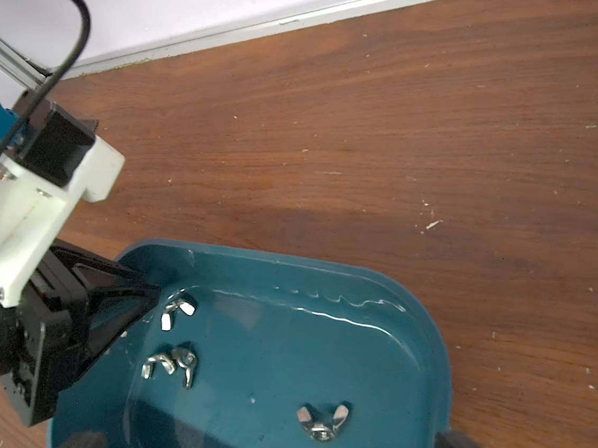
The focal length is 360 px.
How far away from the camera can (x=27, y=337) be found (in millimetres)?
159

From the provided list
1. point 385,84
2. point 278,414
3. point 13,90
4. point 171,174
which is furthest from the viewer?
point 13,90

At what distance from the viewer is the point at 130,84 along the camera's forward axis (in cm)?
49.3

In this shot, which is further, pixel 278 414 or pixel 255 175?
pixel 255 175

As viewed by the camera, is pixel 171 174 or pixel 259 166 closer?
pixel 259 166

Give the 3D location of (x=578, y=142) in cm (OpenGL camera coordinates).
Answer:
(17.3, 4.7, -25.5)

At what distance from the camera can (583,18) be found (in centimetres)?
29.2

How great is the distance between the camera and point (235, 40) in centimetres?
44.0

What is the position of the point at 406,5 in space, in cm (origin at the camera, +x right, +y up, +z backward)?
(9.5, 18.6, -36.0)

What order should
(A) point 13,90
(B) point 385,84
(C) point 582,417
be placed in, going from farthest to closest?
(A) point 13,90, (B) point 385,84, (C) point 582,417

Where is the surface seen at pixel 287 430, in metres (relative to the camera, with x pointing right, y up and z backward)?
(-0.008, -0.128, -0.229)

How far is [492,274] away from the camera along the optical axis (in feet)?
0.775

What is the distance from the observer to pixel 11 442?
30.7cm

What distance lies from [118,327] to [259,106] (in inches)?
9.73

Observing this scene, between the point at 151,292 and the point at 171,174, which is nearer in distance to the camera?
the point at 151,292

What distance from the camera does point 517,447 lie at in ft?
0.641

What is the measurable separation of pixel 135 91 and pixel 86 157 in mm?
361

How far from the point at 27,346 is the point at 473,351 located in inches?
9.68

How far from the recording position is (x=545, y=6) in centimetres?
30.9

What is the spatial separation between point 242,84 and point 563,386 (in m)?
0.363

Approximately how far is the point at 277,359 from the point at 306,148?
0.174m

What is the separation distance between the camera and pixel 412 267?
0.253m

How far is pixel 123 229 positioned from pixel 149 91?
0.195 m
